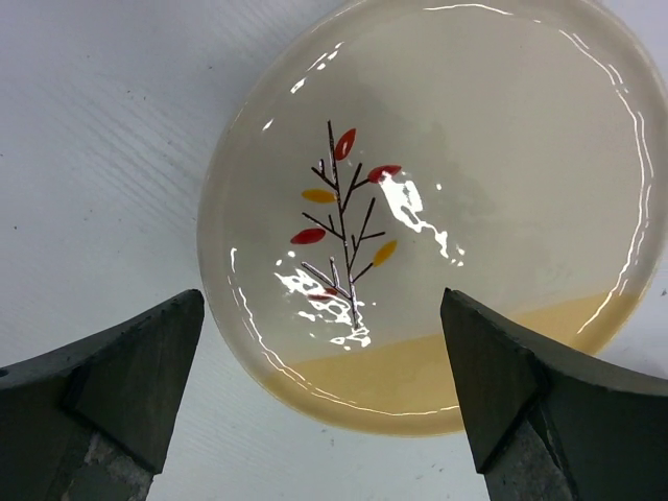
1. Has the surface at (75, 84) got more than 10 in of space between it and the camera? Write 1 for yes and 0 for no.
0
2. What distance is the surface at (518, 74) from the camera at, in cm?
It's 18.0 cm away.
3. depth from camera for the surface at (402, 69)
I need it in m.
The depth is 0.174 m.
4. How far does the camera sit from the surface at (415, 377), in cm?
That's 23.4 cm.
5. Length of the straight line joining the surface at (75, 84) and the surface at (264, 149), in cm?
I'd say 7.9 cm.
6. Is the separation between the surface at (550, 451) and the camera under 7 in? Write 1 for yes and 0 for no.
1
